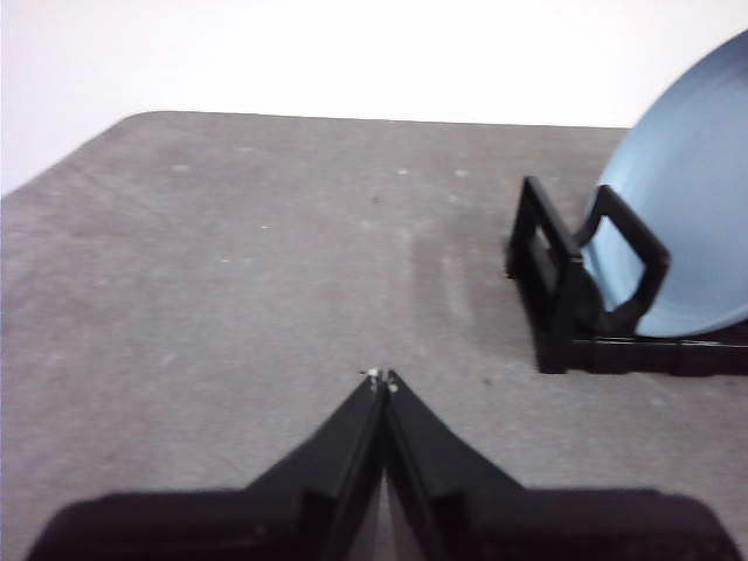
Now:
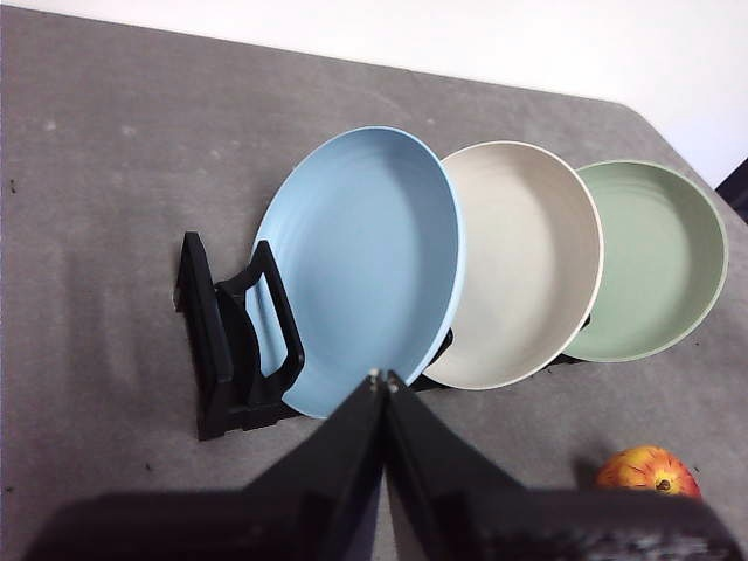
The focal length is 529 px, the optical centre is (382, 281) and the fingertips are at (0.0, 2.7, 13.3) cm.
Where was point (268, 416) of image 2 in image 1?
[618, 361]
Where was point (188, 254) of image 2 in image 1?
[530, 193]
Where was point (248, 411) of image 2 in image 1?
[596, 345]
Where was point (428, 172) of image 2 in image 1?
out of view
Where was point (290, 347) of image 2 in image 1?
[649, 259]
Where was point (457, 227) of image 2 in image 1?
out of view
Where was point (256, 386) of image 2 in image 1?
[603, 318]
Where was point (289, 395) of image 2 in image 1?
[646, 326]
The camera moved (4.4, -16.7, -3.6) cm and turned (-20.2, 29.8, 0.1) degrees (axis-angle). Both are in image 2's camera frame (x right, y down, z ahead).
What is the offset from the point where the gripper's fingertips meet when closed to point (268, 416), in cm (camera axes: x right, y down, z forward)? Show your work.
Match in image 1: (618, 361)
Lens distortion: small
Corrected for the turn = (618, 361) rotated by (20.2, -29.8, -0.1) degrees = (327, 169)
Parallax in y = 169 - 416 = -247 px
Pixels from centre = 169 - 281 = -112 px
Depth = (focal length * move down - pixels from centre * move ahead) / parallax = (529 * (-16.7) - (-112) * (-3.6)) / (-247) = (-8834.3 - 403.2) / (-247) = -9237.5 / (-247) = 37.4 cm
Right of the camera = (x - centre x) * depth / focal length = (268 - 382) * 37.4 / 529 = -8.1 cm
Down from the camera = (y - centre y) * depth / focal length = (416 - 281) * 37.4 / 529 = 9.5 cm
Offset = (right, down, depth) - fingertips = (-8.1, 9.5, 37.4) - (0.0, 2.7, 13.3) = (-8.1, 6.8, 24.1) cm
Between the fingers? no
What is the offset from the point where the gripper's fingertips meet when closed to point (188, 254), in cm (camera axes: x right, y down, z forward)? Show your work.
Match in image 1: (530, 193)
Lens distortion: small
Corrected for the turn = (530, 193) rotated by (20.2, -29.8, -0.1) degrees = (246, -23)
Parallax in y = -23 - 254 = -277 px
Pixels from centre = -23 - 281 = -304 px
Depth = (focal length * move down - pixels from centre * move ahead) / parallax = (529 * (-16.7) - (-304) * (-3.6)) / (-277) = (-8834.3 - 1094.4) / (-277) = -9928.7 / (-277) = 35.8 cm
Right of the camera = (x - centre x) * depth / focal length = (188 - 382) * 35.8 / 529 = -13.1 cm
Down from the camera = (y - centre y) * depth / focal length = (254 - 281) * 35.8 / 529 = -1.8 cm
Offset = (right, down, depth) - fingertips = (-13.1, -1.8, 35.8) - (0.0, 2.7, 13.3) = (-13.1, -4.5, 22.5) cm
Between the fingers? no
